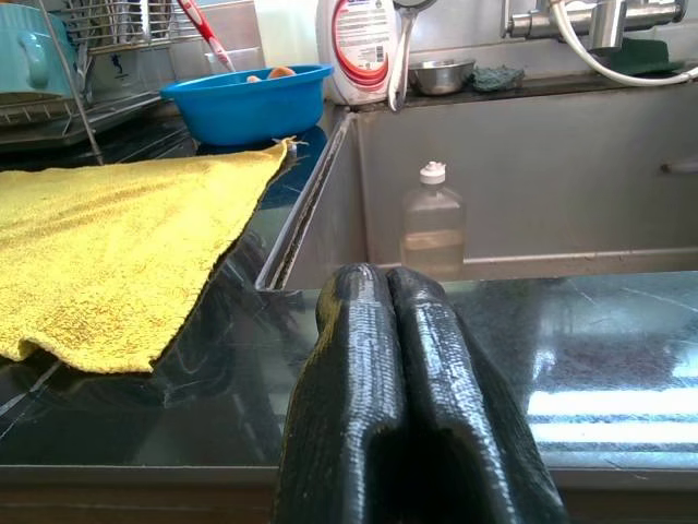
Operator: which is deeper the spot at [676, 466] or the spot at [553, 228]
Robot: spot at [553, 228]
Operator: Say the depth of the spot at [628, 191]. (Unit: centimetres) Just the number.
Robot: 53.8
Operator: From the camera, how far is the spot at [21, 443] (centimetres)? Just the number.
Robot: 11.9
